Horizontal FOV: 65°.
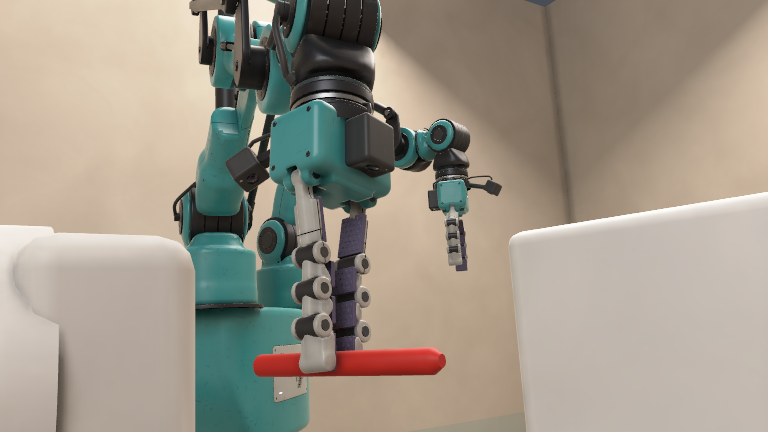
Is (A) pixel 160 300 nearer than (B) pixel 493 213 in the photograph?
Yes

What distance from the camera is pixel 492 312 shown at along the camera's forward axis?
103.10 inches

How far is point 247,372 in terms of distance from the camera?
106.7cm

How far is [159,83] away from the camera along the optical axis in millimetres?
2024

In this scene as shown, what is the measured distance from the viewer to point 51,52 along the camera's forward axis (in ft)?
6.106

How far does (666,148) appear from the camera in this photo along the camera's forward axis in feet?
8.497

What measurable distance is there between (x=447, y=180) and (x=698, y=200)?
1753mm

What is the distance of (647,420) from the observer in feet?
1.671

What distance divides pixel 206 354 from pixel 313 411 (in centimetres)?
113.9

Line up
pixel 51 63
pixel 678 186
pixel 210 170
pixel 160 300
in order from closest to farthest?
pixel 160 300 → pixel 210 170 → pixel 51 63 → pixel 678 186

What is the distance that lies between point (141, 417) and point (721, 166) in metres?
2.489

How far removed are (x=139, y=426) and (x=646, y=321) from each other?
41.0cm

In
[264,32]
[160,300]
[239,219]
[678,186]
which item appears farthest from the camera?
[678,186]

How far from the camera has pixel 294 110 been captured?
1.396 ft

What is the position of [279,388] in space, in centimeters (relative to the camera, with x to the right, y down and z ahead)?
(-19.6, 32.4, 114.3)

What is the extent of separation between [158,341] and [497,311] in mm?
2309

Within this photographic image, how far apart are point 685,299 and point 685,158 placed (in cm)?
227.0

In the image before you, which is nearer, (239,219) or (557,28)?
(239,219)

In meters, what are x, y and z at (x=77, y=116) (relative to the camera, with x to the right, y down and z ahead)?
(-0.941, -0.305, 1.866)

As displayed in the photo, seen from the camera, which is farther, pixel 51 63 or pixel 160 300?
pixel 51 63

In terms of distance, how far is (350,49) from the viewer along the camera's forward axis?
455 millimetres

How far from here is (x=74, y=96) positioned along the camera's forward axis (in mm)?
1873

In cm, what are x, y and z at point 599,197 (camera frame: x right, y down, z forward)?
(101.6, -8.7, 286.5)
